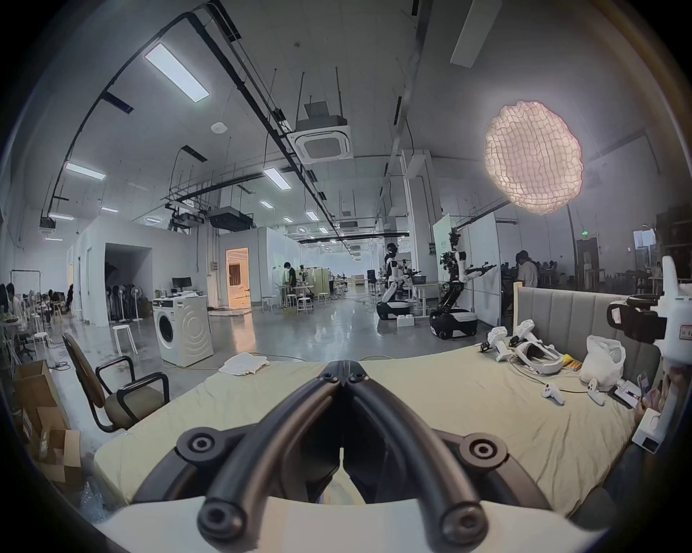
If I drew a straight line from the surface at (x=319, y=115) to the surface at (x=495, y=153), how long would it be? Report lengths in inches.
about 190.0 in
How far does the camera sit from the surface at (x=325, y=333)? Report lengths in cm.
about 364.0 cm
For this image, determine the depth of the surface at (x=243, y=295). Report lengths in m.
about 7.110 m
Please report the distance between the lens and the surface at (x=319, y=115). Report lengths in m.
about 4.172 m
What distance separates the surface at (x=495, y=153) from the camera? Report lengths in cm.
about 109.6 cm
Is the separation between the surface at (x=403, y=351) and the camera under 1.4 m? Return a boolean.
false
